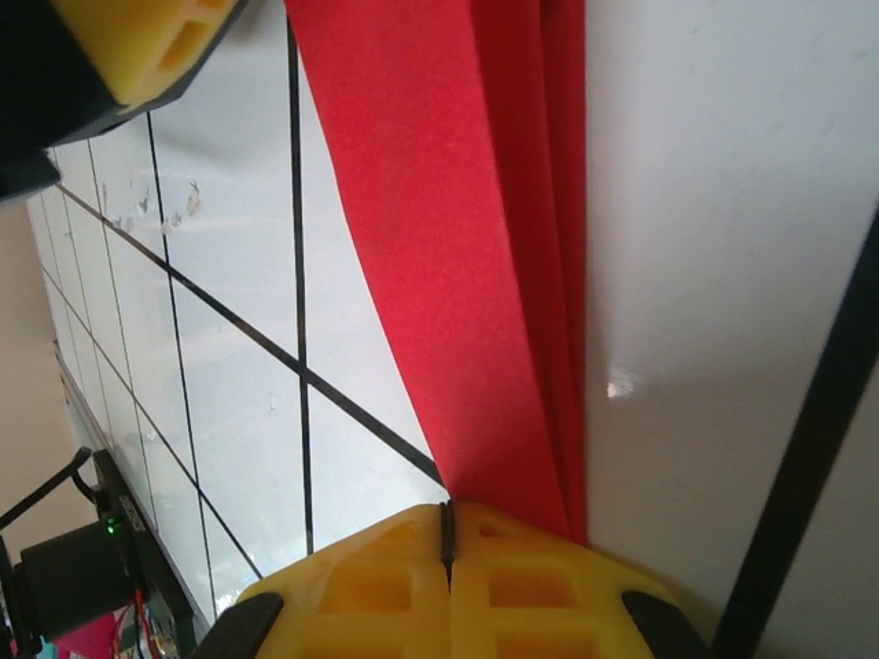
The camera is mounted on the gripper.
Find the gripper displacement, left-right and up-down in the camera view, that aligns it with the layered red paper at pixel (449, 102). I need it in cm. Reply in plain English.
Adjust 0.1 cm to the left and 6.8 cm up.
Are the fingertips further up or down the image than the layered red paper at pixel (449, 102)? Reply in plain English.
The fingertips are further down in the image.
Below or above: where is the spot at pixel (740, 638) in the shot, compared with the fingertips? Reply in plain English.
The spot at pixel (740, 638) appears below the fingertips in the shot.
